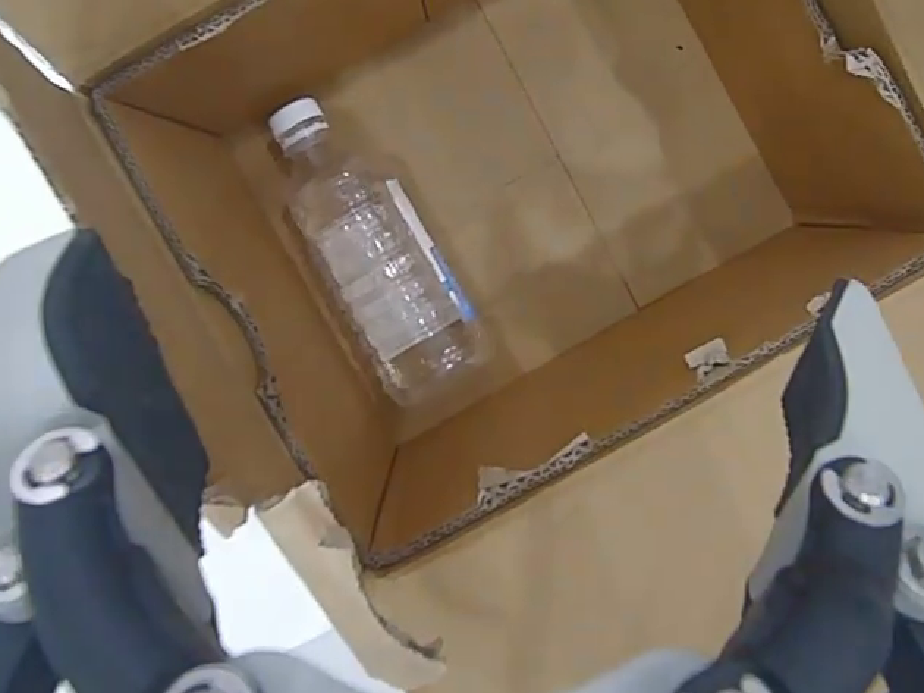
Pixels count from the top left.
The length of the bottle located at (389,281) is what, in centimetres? 18.3 cm
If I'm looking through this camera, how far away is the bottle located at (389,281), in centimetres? 39.2 cm
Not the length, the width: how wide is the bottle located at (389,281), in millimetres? 64 mm
